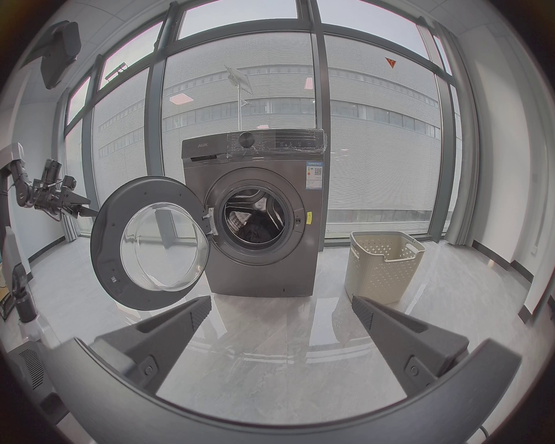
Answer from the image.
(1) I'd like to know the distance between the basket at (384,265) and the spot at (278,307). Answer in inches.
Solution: 22.1 inches.
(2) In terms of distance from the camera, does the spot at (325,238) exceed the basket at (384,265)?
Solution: Yes.
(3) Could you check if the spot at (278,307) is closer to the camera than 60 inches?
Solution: Yes.
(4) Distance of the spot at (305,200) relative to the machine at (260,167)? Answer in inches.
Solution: 8.7 inches.
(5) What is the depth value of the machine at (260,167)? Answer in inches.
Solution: 21.9 inches.
